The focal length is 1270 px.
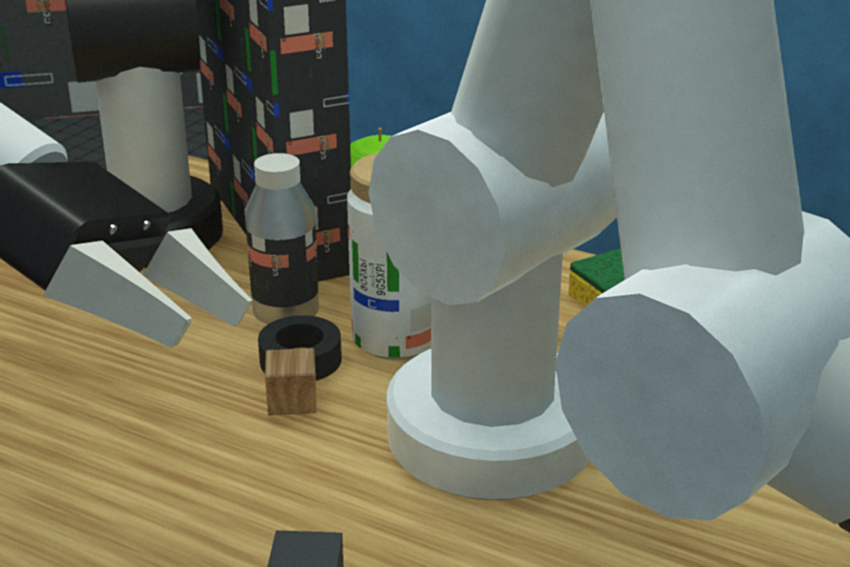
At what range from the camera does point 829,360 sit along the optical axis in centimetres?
48.6

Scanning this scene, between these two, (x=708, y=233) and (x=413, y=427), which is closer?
(x=708, y=233)

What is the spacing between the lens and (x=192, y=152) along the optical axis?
3053mm

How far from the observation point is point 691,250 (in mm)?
492

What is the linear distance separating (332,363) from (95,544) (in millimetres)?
205

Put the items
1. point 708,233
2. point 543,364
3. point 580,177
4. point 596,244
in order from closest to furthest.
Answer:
point 708,233, point 580,177, point 543,364, point 596,244

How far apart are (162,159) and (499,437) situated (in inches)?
14.73

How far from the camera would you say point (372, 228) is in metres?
0.80

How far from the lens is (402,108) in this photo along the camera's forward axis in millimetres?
1408

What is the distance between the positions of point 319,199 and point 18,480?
0.29m

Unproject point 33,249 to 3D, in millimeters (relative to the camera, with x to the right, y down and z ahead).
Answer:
(-177, -15, 574)

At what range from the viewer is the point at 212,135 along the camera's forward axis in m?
1.04

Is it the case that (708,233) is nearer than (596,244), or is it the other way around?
(708,233)

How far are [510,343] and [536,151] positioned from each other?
0.12 meters

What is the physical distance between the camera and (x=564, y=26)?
582 millimetres

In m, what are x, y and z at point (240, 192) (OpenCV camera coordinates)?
(-0.145, -0.071, 0.996)

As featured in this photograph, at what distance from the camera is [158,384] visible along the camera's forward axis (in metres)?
0.82
